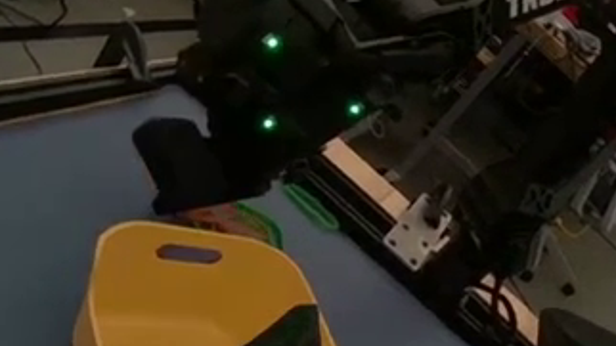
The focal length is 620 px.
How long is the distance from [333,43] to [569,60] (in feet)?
7.207

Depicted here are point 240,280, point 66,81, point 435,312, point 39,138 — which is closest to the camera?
point 240,280

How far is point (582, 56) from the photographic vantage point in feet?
7.674

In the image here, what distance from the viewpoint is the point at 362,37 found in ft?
1.342

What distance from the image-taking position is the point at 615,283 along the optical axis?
11.700ft

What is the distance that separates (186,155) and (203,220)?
14.5 centimetres

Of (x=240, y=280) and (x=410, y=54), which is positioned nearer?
(x=410, y=54)

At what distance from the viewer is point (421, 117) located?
3.501m

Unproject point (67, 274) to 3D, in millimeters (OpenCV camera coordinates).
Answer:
(-162, 70, 435)

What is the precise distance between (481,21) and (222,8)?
6.64 inches

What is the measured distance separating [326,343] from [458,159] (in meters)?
2.728

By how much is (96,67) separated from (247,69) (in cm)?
28.3

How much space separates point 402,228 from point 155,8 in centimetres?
247.7

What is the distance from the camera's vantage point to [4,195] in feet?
1.501

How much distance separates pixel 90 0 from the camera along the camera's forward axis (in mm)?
2649

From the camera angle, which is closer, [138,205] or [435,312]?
[138,205]

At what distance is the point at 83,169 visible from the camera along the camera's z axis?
52.3 cm

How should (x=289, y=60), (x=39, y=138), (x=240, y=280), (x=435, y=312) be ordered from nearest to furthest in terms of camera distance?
(x=289, y=60), (x=240, y=280), (x=39, y=138), (x=435, y=312)

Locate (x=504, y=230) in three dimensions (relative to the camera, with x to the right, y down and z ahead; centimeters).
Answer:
(19.6, 5.7, 59.7)

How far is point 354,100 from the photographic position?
16.72 inches

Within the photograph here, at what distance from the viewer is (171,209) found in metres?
0.412

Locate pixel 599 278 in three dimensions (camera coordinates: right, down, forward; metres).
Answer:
(1.751, 0.627, 3.502)
